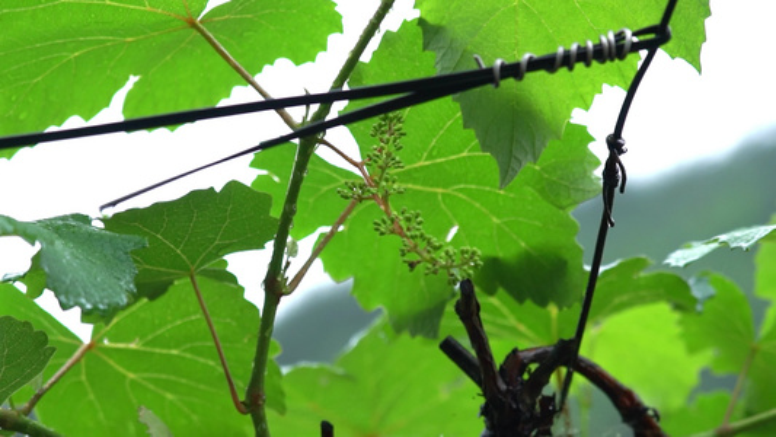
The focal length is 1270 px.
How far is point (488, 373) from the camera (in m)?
0.479
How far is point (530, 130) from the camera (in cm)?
48.7
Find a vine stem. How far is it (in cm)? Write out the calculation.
Location: (217, 345)
Endpoints: (191, 274), (242, 412)
Size in pixels = √((242 − 191)² + (412 − 274)²) = 147 px
True size ≈ 5.8 cm
Depth = focal length × true size / size in pixels = 1270 × 5.8 / 147 = 50.1 cm
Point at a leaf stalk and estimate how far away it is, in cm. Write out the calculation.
Location: (57, 376)
Endpoints: (21, 412), (92, 341)
Size in pixels = √((92 − 21)² + (412 − 341)²) = 100 px
True size ≈ 4.5 cm
Depth = focal length × true size / size in pixels = 1270 × 4.5 / 100 = 57.1 cm
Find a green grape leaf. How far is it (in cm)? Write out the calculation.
Location: (446, 206)
Endpoints: (259, 153), (580, 249)
Size in pixels = √((580 − 259)² + (249 − 153)²) = 335 px
True size ≈ 15.1 cm
Depth = focal length × true size / size in pixels = 1270 × 15.1 / 335 = 57.2 cm
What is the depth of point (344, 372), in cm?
76.3
